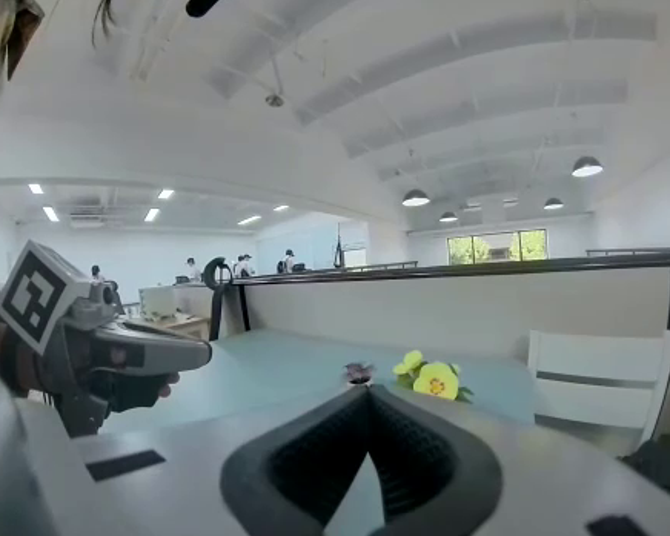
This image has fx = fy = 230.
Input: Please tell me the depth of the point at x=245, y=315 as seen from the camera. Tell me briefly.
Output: The depth is 1.35 m.
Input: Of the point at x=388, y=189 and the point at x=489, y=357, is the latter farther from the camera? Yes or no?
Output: no
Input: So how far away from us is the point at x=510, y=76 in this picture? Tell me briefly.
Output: Around 2.09 m.
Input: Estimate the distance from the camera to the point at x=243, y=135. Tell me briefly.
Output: Depth: 3.21 m.
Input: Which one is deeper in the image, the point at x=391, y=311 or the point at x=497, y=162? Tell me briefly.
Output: Looks like the point at x=497, y=162.
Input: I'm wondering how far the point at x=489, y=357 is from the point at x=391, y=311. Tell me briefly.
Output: I'd say 0.34 m.
